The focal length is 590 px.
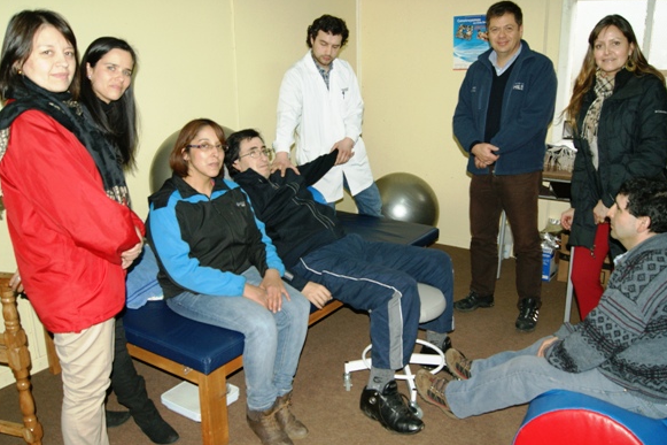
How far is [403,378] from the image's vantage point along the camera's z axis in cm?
255

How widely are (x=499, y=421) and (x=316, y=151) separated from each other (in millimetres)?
1787

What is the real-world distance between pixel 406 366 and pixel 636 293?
101cm

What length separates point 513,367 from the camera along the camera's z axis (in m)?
2.12

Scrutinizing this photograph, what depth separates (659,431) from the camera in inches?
70.1

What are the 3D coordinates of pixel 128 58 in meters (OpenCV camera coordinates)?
(-0.74, -0.59, 2.13)

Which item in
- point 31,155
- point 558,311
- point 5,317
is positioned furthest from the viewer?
point 558,311

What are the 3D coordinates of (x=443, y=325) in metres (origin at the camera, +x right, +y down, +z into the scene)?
(0.51, 0.48, 2.77)

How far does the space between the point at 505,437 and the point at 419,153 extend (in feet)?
9.20

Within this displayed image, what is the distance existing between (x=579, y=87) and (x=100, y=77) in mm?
2082

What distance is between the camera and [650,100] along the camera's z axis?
2497mm

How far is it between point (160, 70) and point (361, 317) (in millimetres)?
1804

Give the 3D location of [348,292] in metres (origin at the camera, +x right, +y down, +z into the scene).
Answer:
(0.06, 0.29, 2.49)

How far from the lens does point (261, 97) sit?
4.04 metres

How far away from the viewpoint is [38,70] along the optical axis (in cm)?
165

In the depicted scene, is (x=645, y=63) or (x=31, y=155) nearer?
(x=31, y=155)

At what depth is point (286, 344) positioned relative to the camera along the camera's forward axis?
2349 mm

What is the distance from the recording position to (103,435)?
1982 millimetres

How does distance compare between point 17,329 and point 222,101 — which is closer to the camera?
point 17,329

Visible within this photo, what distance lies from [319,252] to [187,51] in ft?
5.31

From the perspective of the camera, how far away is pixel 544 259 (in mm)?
3948

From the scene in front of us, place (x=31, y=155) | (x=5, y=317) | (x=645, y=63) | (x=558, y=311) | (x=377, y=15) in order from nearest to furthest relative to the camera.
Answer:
(x=31, y=155) → (x=5, y=317) → (x=645, y=63) → (x=558, y=311) → (x=377, y=15)

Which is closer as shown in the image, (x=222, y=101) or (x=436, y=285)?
(x=436, y=285)
